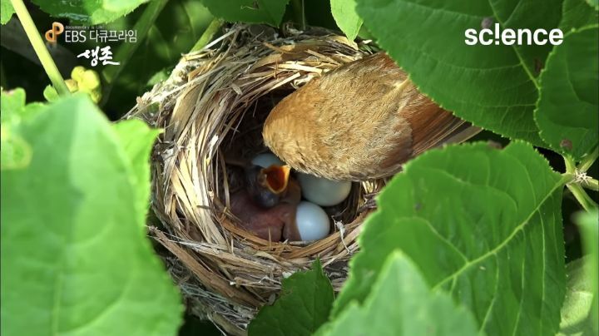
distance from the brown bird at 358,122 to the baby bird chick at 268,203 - 5.4 cm
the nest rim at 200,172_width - 8.7 cm
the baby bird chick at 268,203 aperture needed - 2.2 cm
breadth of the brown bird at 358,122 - 3.3 cm
